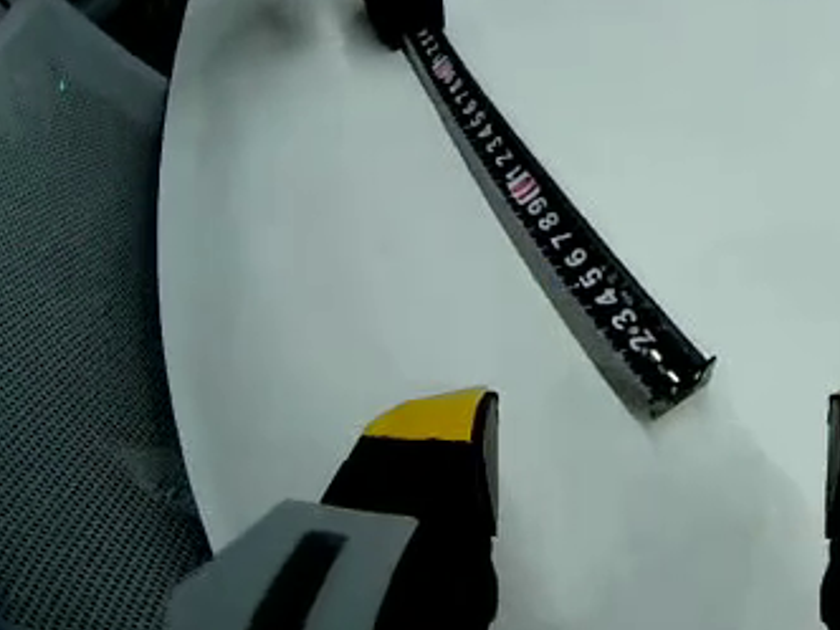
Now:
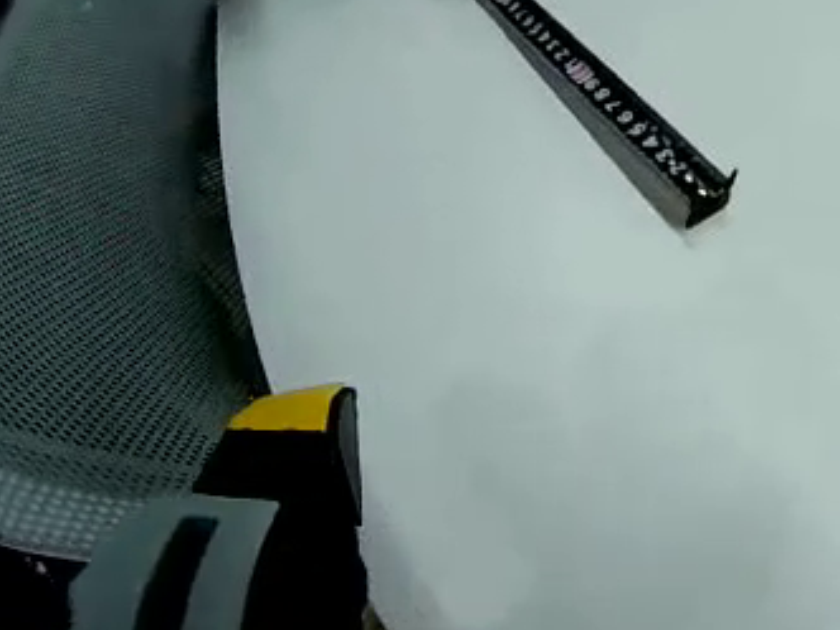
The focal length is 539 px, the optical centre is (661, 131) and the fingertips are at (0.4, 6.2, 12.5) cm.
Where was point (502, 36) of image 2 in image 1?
[440, 125]
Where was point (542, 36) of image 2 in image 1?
[482, 126]
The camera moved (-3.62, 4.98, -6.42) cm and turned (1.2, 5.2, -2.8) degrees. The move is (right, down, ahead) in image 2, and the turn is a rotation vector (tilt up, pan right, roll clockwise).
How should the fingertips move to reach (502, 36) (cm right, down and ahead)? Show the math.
In image 1: (440, 125)
Lens distortion: small
Without the rotation = (440, 125) rotated by (-1.2, -5.2, 2.8) degrees = (381, 124)
Shift in x = 381 - 502 = -121 px
Pixels from centre = 381 - 661 = -280 px
Depth = (focal length * move right - pixels from centre * move ahead) / shift = (539 * (-3.62) - (-280) * (-6.42)) / (-121) = (-1951.18 - 1797.6) / (-121) = -3748.78 / (-121) = 31.0 cm
Right of the camera: about -9.6 cm
Down from the camera: about -5.7 cm
From the fingertips = (right, down, depth) - fingertips = (-9.6, -5.7, 31.0) - (0.4, 6.2, 12.5) = (-10.0, -11.9, 18.5) cm
Would closing now pinch that exact spot? no
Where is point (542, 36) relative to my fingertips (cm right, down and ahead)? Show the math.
In image 1: (482, 126)
Lens distortion: small
Without the rotation = (482, 126) rotated by (-1.2, -5.2, 2.8) degrees = (426, 127)
Shift in x = 426 - 542 = -116 px
Pixels from centre = 426 - 661 = -235 px
Depth = (focal length * move right - pixels from centre * move ahead) / shift = (539 * (-3.62) - (-235) * (-6.42)) / (-116) = (-1951.18 - 1508.7) / (-116) = -3459.88 / (-116) = 29.8 cm
Right of the camera: about -6.8 cm
Down from the camera: about -5.4 cm
From the fingertips = (right, down, depth) - fingertips = (-6.8, -5.4, 29.8) - (0.4, 6.2, 12.5) = (-7.2, -11.6, 17.3) cm
Would closing now pinch that exact spot? no
